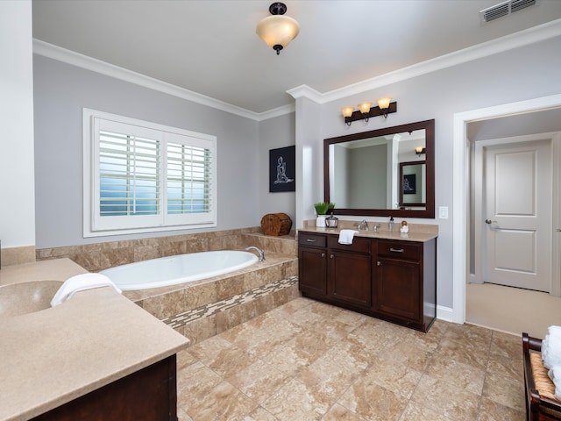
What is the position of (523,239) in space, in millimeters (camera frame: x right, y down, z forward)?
(3321, 389, 3773)

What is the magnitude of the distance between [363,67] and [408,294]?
2350mm

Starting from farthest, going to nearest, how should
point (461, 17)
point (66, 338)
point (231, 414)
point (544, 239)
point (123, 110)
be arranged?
point (544, 239)
point (123, 110)
point (461, 17)
point (231, 414)
point (66, 338)

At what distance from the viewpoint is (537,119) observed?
3.24 meters

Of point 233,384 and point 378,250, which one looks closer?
point 233,384

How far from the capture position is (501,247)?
395 cm

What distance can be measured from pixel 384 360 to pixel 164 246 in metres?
2.62

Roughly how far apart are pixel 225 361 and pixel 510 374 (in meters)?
2.01

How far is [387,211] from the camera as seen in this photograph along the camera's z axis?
3215mm

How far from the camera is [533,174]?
3680 mm

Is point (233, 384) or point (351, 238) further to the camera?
point (351, 238)

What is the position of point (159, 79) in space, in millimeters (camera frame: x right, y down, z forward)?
(-1391, -1512, 3189)

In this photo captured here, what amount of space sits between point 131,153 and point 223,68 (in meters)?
1.36

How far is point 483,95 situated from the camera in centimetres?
258

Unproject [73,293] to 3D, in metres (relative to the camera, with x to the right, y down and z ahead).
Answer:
(-0.86, 0.34, 1.15)

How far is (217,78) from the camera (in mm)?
3176

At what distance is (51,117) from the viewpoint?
2553 millimetres

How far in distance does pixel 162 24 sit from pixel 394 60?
2.18 metres

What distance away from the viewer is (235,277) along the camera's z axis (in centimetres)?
263

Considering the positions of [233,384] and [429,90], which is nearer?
[233,384]

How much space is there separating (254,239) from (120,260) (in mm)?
1714

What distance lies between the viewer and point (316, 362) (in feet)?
6.73

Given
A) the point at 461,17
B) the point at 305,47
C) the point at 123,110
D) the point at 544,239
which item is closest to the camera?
the point at 461,17
